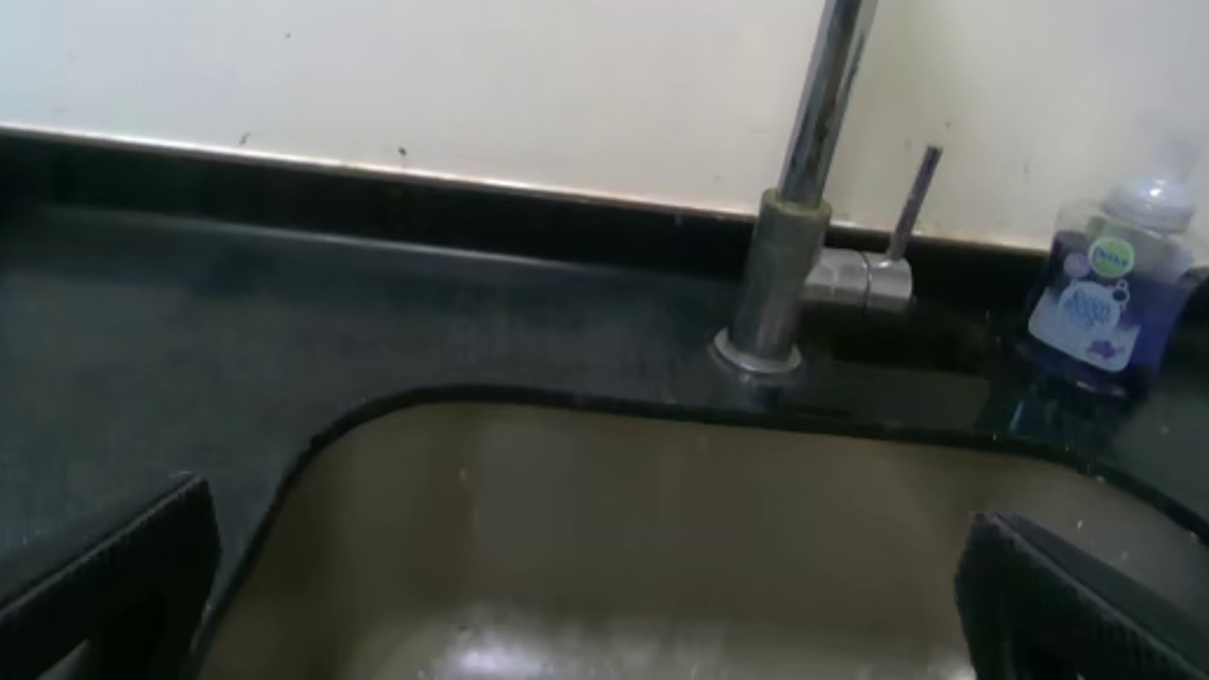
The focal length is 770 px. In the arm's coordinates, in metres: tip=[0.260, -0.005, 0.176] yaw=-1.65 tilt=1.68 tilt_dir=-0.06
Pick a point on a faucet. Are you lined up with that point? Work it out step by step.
Faucet: pixel (837, 116)
Spot straight below the gripper: below the picture
Error right in the picture ≈ 0.109 m
Error up in the picture ≈ 0.323 m
Picture right, in the arm's axes = (cos(yaw), sin(yaw)) = (cos(-1.65), sin(-1.65)) = (-0.079, -0.997)
Picture up, in the arm's axes = (-sin(yaw), cos(yaw)) = (0.997, -0.079)
Move = error right × picture right + error up × picture up = 0.109 × (-0.079, -0.997) + 0.323 × (0.997, -0.079) = (0.313, -0.134) m
Target = tip + move = (0.260, -0.005) + (0.313, -0.134) = (0.573, -0.139) m
Length of the move = √(0.313² + (-0.134)²) = 0.340 m
Lined up (within 0.02 m)? 0.340 ≥ 0.02, so no
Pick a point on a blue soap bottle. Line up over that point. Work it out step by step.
Blue soap bottle: pixel (1111, 294)
Spot straight below the gripper: below the picture
Error right in the picture ≈ 0.286 m
Error up in the picture ≈ 0.323 m
Picture right, in the arm's axes = (cos(yaw), sin(yaw)) = (cos(-1.65), sin(-1.65)) = (-0.079, -0.997)
Picture up, in the arm's axes = (-sin(yaw), cos(yaw)) = (0.997, -0.079)
Move = error right × picture right + error up × picture up = 0.286 × (-0.079, -0.997) + 0.323 × (0.997, -0.079) = (0.299, -0.311) m
Target = tip + move = (0.260, -0.005) + (0.299, -0.311) = (0.559, -0.316) m
Length of the move = √(0.299² + (-0.311)²) = 0.431 m
Lined up before moving (within 0.02 m)? 0.431 ≥ 0.02, so no
